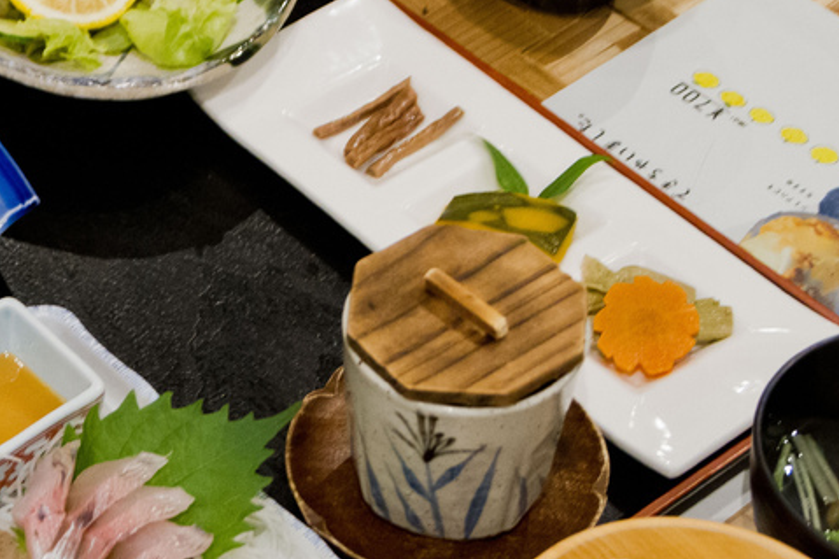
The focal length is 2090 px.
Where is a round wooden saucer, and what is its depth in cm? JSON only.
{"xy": [428, 552], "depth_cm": 68.3}
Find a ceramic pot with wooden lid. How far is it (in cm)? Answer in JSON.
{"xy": [461, 379], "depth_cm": 62.7}
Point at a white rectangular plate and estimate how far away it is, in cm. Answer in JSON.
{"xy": [540, 153], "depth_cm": 78.7}
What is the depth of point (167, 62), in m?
0.819
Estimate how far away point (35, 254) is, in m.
0.789
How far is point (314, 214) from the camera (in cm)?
79.7
